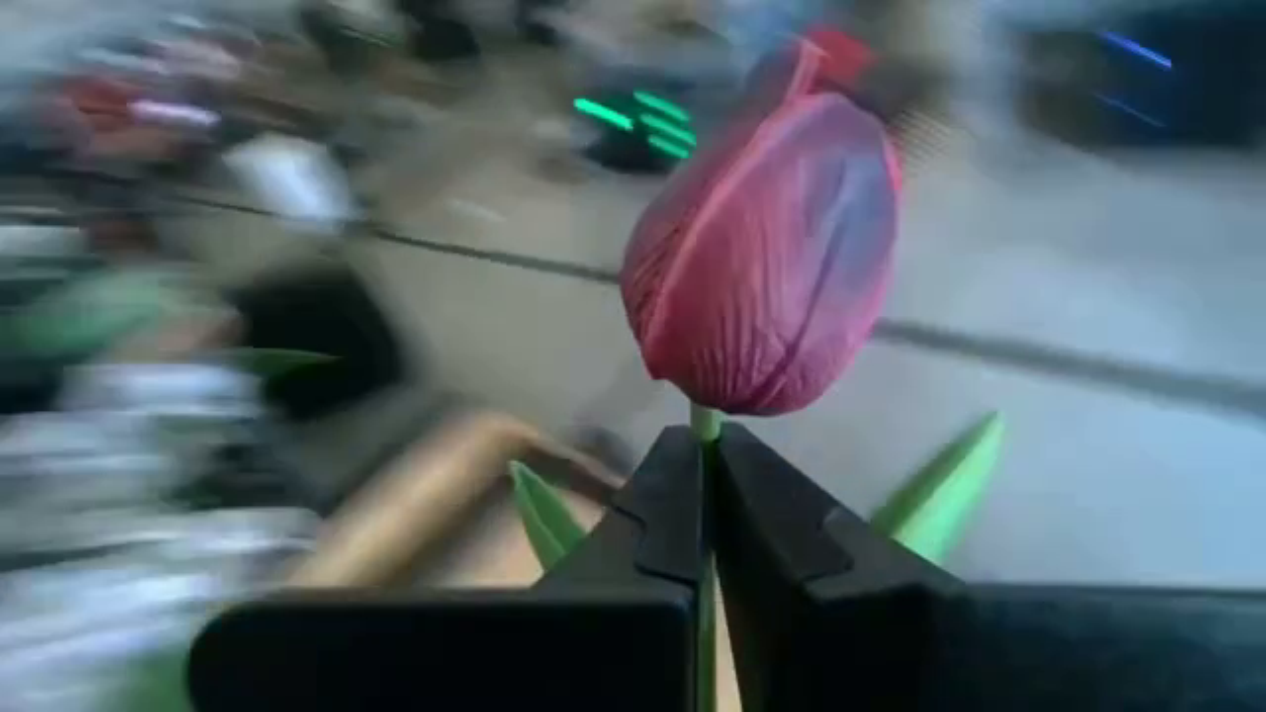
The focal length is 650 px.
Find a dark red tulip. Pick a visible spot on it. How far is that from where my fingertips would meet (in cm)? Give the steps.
Where the fingertips would meet: pixel (692, 461), depth ≈ 10.9 cm
Dark red tulip: pixel (758, 258), depth ≈ 9.4 cm
Forward = object depth - fingertip depth = 9.4 - 10.9 = -1.5 cm
Right of the fingertips ≈ 0.8 cm
Down from the fingertips ≈ -3.2 cm
Distance = sqrt(forward^2 + right^2 + down^2) = sqrt((-1.5)^2 + 0.8^2 + (-3.2)^2) = 3.6 cm
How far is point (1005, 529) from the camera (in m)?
1.325
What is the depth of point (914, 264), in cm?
208.5
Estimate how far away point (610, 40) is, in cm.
321.8
